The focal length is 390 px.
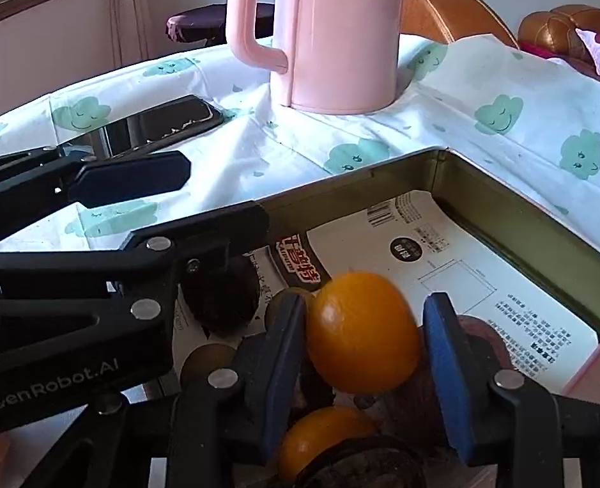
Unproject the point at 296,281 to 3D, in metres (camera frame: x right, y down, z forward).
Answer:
(-0.002, 0.019, 0.205)

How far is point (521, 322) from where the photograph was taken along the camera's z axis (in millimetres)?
178

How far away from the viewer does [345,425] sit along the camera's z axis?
120 mm

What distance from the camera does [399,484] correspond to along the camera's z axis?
0.294ft

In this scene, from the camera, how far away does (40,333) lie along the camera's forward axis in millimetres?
74

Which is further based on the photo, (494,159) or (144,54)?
(144,54)

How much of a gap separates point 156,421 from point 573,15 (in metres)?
2.914

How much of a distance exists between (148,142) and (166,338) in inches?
10.63

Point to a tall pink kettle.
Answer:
[323, 2]

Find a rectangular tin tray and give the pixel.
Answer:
[543, 238]

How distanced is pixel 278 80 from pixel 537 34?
2402mm

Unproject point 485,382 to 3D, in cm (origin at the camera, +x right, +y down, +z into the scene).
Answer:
(3.8, 3.0, 7.2)

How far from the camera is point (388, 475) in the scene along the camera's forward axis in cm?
9.1

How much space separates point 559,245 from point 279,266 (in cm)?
15.0

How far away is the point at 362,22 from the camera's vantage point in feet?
1.037

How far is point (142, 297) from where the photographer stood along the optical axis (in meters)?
0.090

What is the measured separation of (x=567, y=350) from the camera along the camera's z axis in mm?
160

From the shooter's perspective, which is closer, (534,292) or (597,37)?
(534,292)

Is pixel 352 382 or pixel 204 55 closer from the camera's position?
pixel 352 382
